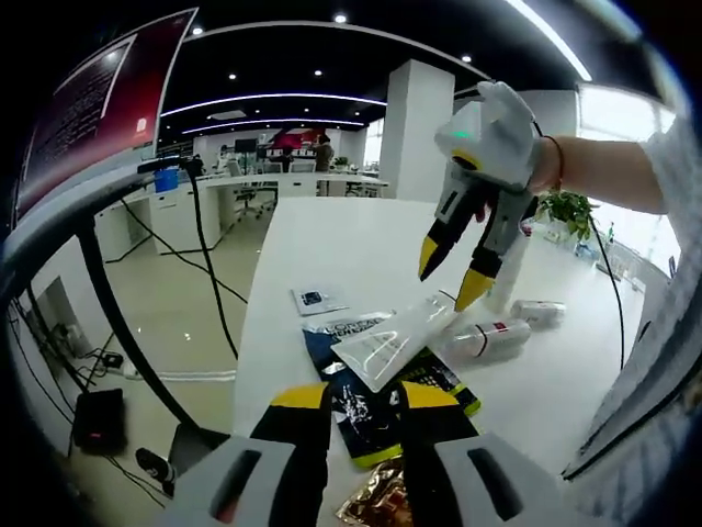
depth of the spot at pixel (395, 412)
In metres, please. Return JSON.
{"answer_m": 0.158}
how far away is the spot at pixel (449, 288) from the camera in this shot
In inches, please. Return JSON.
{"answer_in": 13.9}
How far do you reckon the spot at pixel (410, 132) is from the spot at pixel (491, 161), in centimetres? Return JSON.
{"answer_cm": 271.2}
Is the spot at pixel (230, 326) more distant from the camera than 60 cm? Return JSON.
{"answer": true}
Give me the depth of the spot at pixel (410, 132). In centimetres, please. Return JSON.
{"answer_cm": 226.8}
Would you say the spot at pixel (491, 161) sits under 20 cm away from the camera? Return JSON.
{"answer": true}
